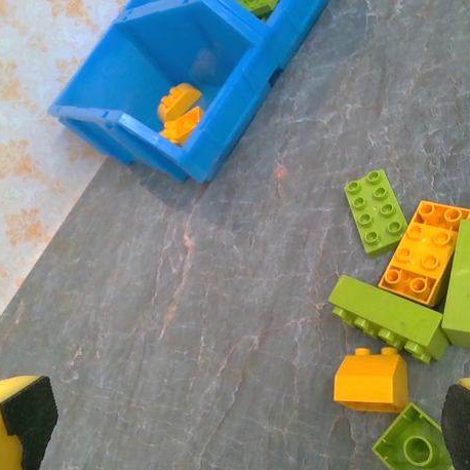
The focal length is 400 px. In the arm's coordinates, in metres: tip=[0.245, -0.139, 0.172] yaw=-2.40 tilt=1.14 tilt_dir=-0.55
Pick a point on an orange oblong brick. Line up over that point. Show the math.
Orange oblong brick: pixel (424, 251)
Spot straight below the gripper: (410, 461)
Gap right in the picture ≈ 0.033 m
Gap up in the picture ≈ 0.110 m
Picture right, in the arm's axes = (cos(yaw), sin(yaw)) = (cos(-2.40), sin(-2.40)) = (-0.737, -0.675)
Picture up, in the arm's axes = (-sin(yaw), cos(yaw)) = (0.675, -0.737)
Move = gap right * picture right + gap up * picture up = 0.033 * (-0.737, -0.675) + 0.110 * (0.675, -0.737) = (0.050, -0.103) m
Goal = tip + move = (0.245, -0.139) + (0.050, -0.103) = (0.295, -0.242) m
Length of the move = sqrt(0.050^2 + (-0.103)^2) = 0.114 m
Lined up before the move (within 0.02 m)? 0.114 >= 0.02, so no
